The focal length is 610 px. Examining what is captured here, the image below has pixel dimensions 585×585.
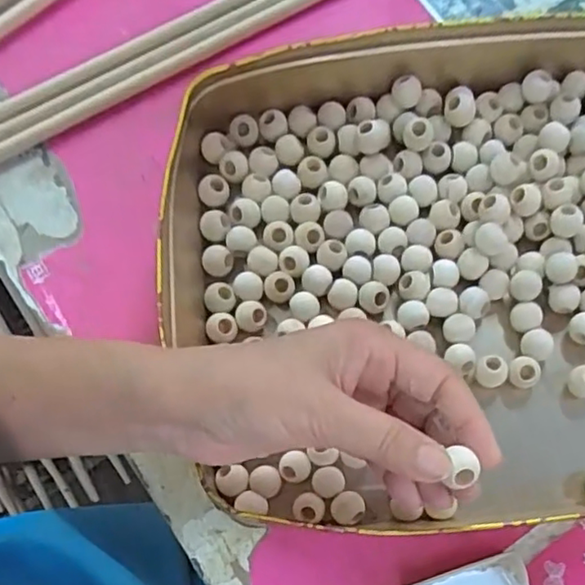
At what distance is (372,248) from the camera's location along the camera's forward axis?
398 millimetres

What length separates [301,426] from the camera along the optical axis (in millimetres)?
256

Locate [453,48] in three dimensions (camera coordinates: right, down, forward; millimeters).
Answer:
(101, -144, 412)

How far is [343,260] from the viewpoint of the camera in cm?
39.5

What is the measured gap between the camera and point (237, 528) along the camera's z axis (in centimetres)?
35.3

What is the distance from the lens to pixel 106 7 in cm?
51.5

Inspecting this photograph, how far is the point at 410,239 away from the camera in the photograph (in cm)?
39.8

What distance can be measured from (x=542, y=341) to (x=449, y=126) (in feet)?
0.507

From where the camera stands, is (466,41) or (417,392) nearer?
(417,392)

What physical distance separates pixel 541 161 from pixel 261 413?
0.251m

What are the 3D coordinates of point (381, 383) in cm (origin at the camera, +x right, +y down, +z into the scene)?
(4.3, 4.5, 28.5)

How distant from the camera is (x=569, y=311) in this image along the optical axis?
37.1 centimetres

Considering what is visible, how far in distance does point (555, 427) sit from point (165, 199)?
26.7 centimetres

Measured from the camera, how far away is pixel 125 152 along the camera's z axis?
18.15 inches

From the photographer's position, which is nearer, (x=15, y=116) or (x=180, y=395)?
(x=180, y=395)

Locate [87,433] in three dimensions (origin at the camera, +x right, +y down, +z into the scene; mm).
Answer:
(-96, 68, 287)

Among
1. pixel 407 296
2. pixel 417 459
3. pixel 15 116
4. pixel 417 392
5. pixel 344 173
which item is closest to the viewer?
pixel 417 459

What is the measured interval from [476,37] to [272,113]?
0.134m

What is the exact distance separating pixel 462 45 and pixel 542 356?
0.648ft

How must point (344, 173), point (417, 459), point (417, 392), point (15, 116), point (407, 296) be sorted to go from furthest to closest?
1. point (15, 116)
2. point (344, 173)
3. point (407, 296)
4. point (417, 392)
5. point (417, 459)

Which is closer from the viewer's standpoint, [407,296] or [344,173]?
[407,296]

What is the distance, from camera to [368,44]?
0.409 m

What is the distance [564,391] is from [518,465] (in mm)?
54
